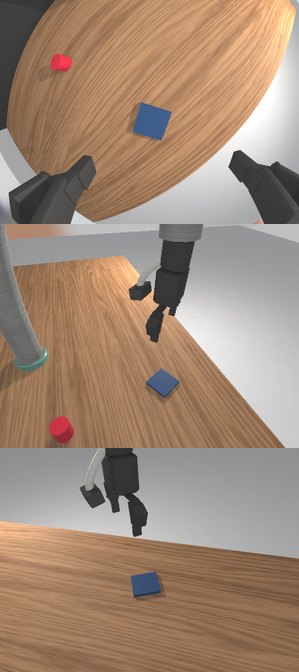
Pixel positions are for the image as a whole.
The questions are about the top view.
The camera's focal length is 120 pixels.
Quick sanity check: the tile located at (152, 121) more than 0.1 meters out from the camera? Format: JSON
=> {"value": true}
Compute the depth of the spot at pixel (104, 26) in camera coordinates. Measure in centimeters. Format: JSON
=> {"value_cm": 22.3}
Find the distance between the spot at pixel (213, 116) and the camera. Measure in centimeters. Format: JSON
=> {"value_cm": 25.0}
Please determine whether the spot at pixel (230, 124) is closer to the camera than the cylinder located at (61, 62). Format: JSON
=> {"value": false}
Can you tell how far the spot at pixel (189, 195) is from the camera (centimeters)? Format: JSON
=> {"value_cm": 102.5}
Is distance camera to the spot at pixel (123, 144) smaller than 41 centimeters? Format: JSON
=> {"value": true}
